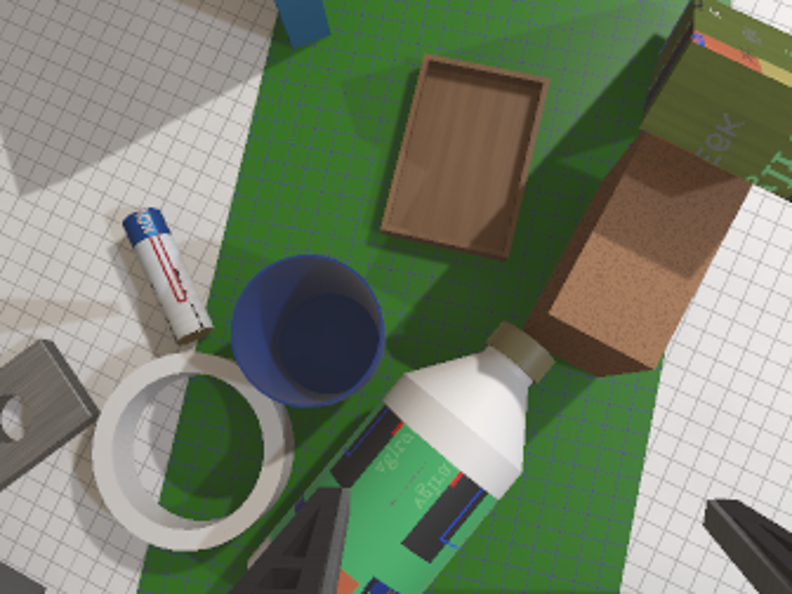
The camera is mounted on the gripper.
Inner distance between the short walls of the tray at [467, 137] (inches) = 3.5
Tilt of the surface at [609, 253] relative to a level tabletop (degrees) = 0
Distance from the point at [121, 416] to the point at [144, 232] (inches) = 3.7
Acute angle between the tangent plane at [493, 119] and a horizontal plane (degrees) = 0
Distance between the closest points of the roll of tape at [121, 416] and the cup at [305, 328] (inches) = 0.3
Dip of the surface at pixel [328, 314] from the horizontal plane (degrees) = 0
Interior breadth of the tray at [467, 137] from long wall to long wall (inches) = 2.4
